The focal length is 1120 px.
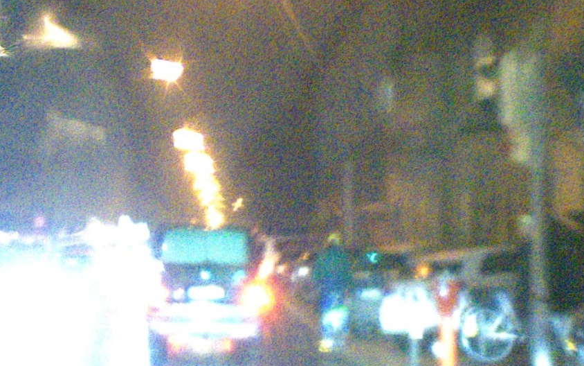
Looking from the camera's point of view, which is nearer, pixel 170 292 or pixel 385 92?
pixel 170 292

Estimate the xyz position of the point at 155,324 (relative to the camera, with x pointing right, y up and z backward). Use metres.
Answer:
(-2.02, -1.98, -16.34)

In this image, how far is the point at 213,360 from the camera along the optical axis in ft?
53.6

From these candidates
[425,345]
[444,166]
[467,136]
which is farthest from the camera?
[444,166]

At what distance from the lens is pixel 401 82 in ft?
161

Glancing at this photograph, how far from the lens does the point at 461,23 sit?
36116 mm

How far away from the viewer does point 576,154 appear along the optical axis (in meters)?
27.5

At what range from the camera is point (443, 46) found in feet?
140

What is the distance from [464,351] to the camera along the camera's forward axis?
44.5 ft

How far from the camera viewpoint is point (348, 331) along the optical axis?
1669 cm

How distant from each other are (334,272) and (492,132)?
19.7 meters

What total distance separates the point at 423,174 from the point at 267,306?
2985 centimetres

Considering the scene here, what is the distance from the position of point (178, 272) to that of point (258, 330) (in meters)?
1.45

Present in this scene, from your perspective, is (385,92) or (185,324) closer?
(185,324)

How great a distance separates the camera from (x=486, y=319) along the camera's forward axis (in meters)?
14.6

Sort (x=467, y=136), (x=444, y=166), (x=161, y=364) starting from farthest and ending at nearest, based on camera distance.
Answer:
(x=444, y=166), (x=467, y=136), (x=161, y=364)

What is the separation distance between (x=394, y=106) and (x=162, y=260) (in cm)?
4215

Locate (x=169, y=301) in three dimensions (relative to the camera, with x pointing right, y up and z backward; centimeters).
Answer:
(-181, -167, -1638)

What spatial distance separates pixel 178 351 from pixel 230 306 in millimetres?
984

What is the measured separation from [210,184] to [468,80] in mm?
40302

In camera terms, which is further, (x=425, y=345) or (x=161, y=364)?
(x=161, y=364)

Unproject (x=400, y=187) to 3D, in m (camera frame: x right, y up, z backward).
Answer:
(5.54, -0.25, -57.49)

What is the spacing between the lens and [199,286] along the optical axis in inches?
647
